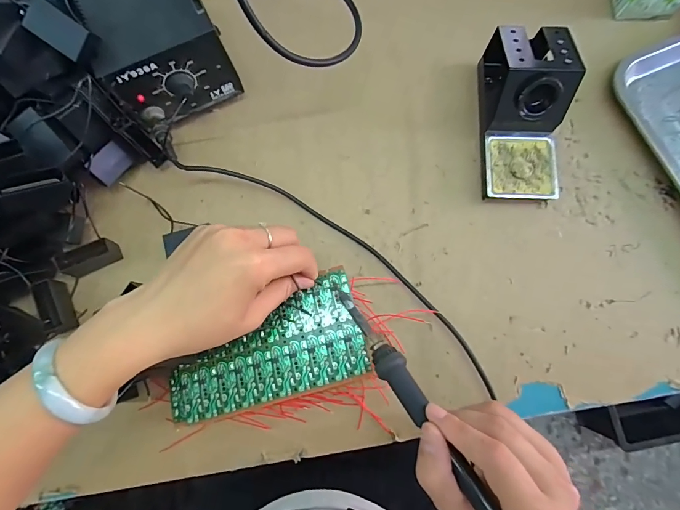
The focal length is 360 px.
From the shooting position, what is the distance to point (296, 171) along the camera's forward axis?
1.262 feet

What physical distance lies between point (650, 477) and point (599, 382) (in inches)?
40.38

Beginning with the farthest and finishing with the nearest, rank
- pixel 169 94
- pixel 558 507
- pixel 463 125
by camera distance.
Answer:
1. pixel 463 125
2. pixel 169 94
3. pixel 558 507

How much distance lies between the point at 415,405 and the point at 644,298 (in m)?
0.281

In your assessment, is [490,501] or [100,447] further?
[100,447]

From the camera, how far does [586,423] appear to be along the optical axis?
962mm

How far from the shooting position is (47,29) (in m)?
0.296

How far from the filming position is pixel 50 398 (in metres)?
0.207

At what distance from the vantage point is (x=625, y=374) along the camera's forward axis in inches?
13.17

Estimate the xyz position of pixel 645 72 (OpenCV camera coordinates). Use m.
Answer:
(0.337, -0.201, 0.393)

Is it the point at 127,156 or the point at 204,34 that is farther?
the point at 127,156

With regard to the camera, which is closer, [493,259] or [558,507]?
[558,507]

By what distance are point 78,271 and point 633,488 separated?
139.4cm

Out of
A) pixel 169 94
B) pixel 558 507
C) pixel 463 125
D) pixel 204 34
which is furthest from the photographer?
pixel 463 125

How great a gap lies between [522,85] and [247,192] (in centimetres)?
28.9

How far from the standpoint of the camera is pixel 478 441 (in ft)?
0.663

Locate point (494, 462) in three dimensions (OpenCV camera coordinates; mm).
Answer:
(85, 114, 194)

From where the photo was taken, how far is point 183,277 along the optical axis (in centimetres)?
22.4

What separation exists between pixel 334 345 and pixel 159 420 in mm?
189

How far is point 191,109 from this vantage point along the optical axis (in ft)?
1.253

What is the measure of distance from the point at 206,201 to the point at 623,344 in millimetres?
441

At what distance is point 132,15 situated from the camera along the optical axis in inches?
12.65

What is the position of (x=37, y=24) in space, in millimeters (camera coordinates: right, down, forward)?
(-251, -191, 295)
